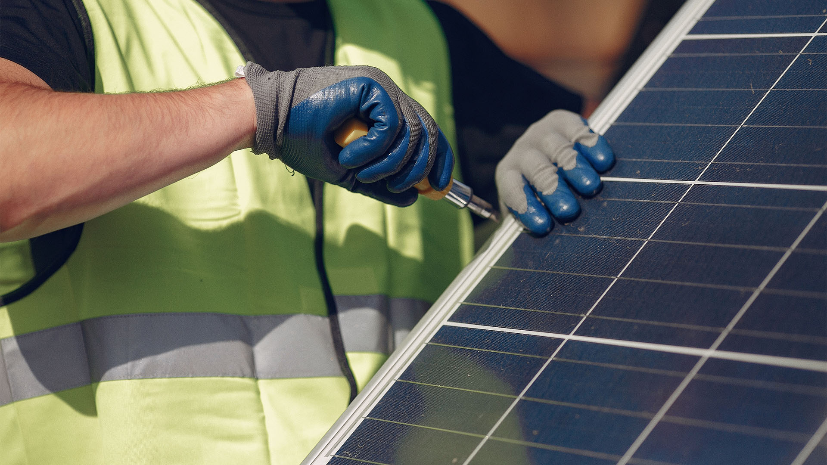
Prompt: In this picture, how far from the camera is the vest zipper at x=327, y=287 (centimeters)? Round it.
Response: 79

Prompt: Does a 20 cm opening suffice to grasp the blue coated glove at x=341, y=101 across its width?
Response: Yes

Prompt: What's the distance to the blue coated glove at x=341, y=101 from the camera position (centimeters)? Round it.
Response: 64

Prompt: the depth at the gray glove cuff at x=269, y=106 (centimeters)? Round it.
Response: 64

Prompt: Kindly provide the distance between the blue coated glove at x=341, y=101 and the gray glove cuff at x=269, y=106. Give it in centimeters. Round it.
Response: 6

